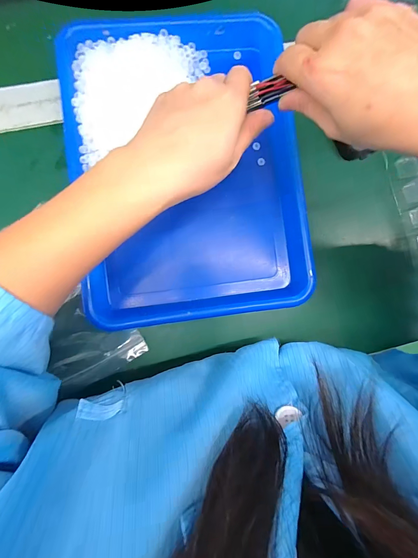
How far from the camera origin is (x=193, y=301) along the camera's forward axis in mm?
340

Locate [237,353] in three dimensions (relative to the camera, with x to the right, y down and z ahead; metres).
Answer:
(0.028, 0.071, 0.263)

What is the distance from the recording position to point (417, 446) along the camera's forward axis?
16.3cm

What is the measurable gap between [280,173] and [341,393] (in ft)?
0.78

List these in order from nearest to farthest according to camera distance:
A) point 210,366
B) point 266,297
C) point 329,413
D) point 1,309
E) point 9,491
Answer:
point 9,491, point 1,309, point 329,413, point 210,366, point 266,297

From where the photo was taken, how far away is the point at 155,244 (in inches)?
13.29

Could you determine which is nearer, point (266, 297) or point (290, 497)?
point (290, 497)

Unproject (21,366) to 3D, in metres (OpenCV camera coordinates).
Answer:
(-0.124, 0.058, 0.182)

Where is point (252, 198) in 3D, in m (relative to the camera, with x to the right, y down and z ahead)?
(0.053, -0.098, 0.337)

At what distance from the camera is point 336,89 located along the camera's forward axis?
16.2 centimetres

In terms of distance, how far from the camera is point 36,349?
0.614 ft

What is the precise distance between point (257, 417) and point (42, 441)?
0.13m

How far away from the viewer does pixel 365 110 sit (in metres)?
0.16

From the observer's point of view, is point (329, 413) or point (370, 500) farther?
point (329, 413)

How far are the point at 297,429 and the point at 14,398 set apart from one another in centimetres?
18.3

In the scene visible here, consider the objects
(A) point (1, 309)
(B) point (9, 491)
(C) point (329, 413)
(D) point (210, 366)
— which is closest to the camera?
(B) point (9, 491)

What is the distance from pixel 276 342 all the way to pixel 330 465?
0.382 feet

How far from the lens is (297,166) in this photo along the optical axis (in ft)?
1.01

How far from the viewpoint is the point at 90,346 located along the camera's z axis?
30.1 cm

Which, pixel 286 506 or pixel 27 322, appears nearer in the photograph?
pixel 286 506

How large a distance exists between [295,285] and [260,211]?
9.8cm

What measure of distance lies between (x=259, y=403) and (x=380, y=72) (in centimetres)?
21.9

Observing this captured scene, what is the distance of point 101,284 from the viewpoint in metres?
0.30
